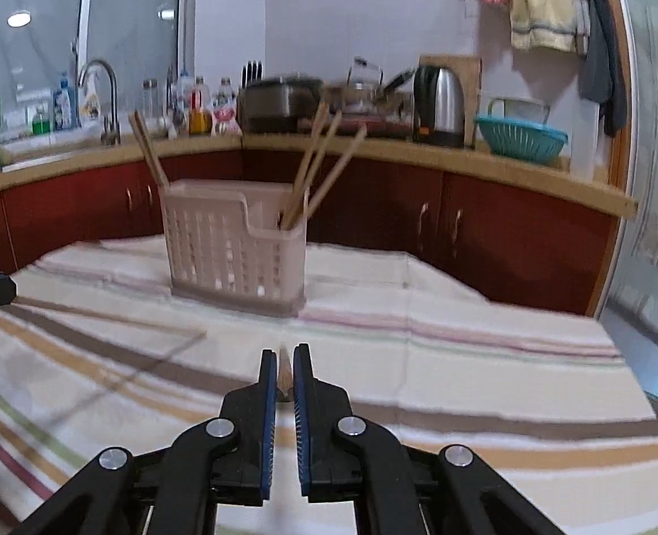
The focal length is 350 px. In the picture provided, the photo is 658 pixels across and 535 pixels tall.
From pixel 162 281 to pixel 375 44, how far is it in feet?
4.359

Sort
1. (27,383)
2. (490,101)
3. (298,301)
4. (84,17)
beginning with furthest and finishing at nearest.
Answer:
(84,17) → (490,101) → (298,301) → (27,383)

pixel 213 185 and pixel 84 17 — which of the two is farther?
pixel 84 17

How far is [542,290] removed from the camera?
1.998ft

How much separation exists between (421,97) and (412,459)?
90.6 centimetres

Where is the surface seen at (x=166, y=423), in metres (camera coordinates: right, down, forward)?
(-0.131, 0.130, 0.242)

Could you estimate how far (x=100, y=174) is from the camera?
76.5cm

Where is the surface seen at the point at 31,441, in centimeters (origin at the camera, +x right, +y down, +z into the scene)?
(-24.7, 15.0, 18.1)

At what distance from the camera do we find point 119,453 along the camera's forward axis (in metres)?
0.060

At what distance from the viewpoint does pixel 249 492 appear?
6.4 centimetres

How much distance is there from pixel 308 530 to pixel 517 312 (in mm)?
409

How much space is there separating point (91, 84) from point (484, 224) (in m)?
1.569

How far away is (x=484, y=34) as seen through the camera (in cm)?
94.7

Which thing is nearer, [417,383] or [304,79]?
[417,383]

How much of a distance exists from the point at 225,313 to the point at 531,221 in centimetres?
57.7

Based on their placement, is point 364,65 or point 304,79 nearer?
point 364,65

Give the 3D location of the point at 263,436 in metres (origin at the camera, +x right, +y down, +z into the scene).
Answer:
(-0.016, 0.043, 0.079)

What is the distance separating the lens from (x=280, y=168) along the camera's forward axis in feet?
3.349

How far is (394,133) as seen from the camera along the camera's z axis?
106.4cm

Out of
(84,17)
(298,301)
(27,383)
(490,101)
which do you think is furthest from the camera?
(84,17)

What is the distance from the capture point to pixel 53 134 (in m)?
0.993

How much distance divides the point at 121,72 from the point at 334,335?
1.679 m

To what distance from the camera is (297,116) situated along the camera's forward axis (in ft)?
3.870
